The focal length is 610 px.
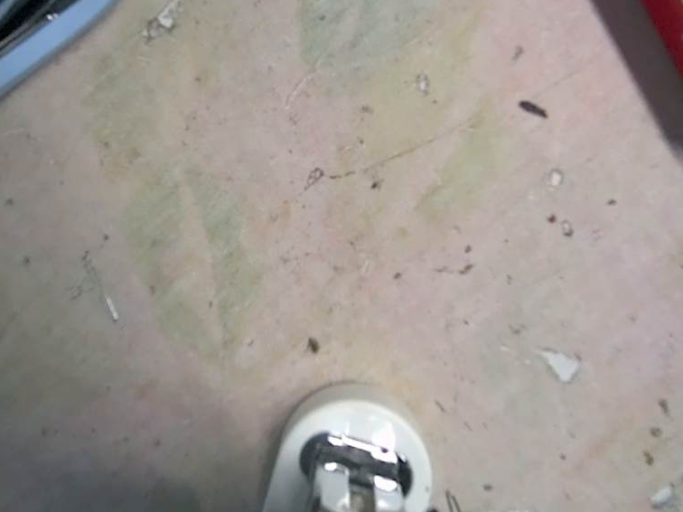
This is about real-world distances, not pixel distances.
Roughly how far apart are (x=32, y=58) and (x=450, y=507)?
10.6 centimetres

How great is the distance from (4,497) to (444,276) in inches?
3.67

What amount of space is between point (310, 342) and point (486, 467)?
0.128 ft

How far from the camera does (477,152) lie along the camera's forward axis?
106 millimetres

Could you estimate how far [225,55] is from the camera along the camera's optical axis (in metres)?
0.10

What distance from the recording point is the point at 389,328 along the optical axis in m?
0.11

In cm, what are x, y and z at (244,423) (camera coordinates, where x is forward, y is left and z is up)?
(11.6, 1.8, -2.9)

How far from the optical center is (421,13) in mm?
102

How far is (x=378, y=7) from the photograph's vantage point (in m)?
0.10

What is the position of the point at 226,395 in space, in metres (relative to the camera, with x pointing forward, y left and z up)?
(0.116, 0.022, -0.024)

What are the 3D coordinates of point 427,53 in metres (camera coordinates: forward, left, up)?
(0.103, -0.015, 0.033)

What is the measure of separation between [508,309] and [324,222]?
3.6 cm

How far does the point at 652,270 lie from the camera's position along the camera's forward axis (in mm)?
110

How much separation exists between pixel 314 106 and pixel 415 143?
1.9 cm

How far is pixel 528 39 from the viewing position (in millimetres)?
103

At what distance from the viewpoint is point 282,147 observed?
4.20 inches

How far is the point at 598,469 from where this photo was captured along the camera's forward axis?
0.12 metres
